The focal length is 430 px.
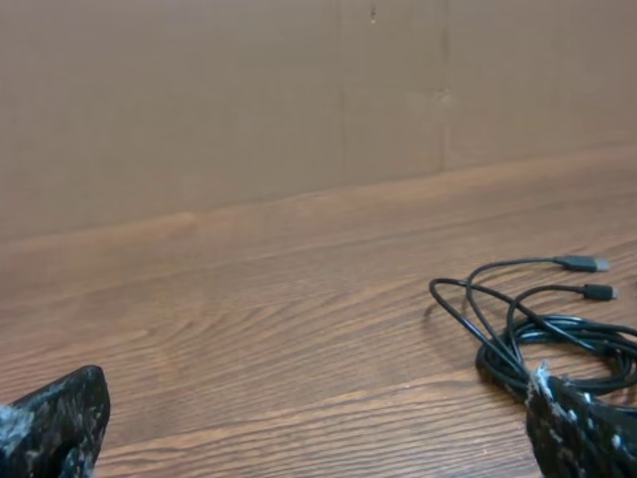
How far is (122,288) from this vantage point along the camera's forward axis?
17.96 inches

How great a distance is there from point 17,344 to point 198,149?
307 millimetres

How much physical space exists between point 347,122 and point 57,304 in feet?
1.36

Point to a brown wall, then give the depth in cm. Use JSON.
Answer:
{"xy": [295, 92], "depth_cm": 57.0}

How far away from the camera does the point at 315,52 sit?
0.55m

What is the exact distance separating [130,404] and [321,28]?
470 mm

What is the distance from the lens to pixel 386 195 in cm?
59.7

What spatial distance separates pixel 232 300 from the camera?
1.372 feet

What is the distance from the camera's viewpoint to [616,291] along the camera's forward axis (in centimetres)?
37.2

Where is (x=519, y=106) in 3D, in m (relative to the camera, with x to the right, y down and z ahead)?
(0.300, -0.197, 0.637)

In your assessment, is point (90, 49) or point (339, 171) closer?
point (90, 49)

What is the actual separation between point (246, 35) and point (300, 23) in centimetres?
6.9

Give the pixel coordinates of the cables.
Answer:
(575,337)

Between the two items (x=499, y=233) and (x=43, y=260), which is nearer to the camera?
(x=499, y=233)

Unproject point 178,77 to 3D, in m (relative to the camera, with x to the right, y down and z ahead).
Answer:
(-0.174, -0.200, 0.537)

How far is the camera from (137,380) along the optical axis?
339mm

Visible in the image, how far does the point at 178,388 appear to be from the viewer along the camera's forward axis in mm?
327

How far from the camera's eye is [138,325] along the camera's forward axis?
397 millimetres
